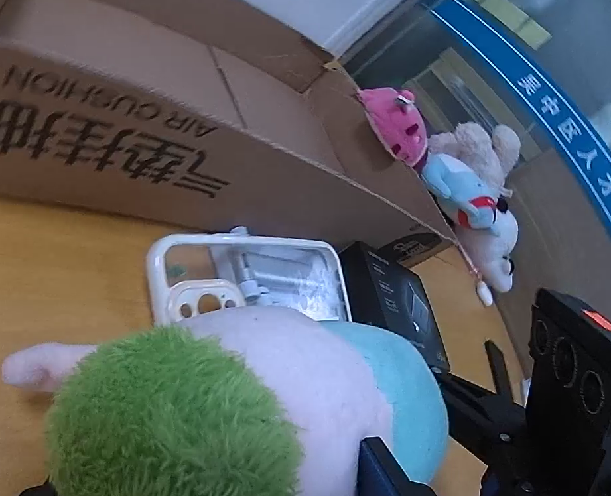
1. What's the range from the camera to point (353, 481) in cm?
10.1 centimeters
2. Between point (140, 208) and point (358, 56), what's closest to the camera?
point (140, 208)
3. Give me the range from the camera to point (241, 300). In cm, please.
22.0 centimeters
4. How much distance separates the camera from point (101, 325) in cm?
16.7 centimeters
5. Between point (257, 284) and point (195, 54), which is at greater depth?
point (195, 54)
